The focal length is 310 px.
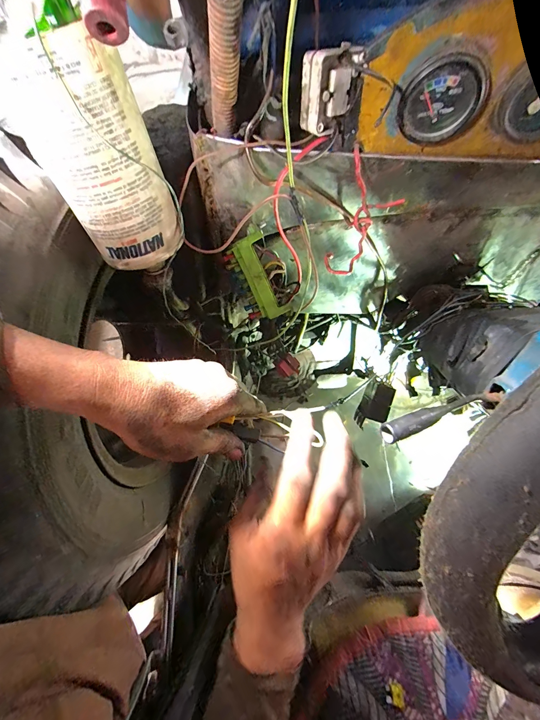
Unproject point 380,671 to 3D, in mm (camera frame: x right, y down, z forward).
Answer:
(128, 361, 362)

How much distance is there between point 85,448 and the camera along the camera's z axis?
14.26 inches

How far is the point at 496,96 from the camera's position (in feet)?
0.740

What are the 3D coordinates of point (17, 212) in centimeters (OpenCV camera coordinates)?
(-21.1, -12.3, 26.0)

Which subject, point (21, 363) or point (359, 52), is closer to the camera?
point (21, 363)

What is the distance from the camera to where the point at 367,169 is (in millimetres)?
277

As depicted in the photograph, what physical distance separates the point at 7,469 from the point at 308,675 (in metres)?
0.416

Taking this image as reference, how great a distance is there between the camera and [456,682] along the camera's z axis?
35.3 centimetres

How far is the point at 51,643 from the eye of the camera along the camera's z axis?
0.307 m

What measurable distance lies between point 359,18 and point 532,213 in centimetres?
27.0

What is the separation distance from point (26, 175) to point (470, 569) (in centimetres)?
42.1

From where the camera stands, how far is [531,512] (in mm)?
124

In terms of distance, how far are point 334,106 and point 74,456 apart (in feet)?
1.347

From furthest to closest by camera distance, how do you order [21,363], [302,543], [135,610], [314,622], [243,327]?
1. [135,610]
2. [243,327]
3. [314,622]
4. [302,543]
5. [21,363]

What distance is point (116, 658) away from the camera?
0.398m

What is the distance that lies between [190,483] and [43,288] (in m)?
0.438

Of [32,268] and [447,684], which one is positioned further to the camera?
[447,684]

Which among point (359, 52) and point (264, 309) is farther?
point (264, 309)

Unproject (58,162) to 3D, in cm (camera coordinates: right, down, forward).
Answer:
(-15.3, -14.3, 22.6)

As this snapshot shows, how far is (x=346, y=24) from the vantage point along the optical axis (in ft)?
0.831

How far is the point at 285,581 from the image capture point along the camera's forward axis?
0.734 feet

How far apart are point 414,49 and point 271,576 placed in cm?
37.1

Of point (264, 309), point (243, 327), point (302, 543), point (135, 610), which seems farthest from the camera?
point (135, 610)
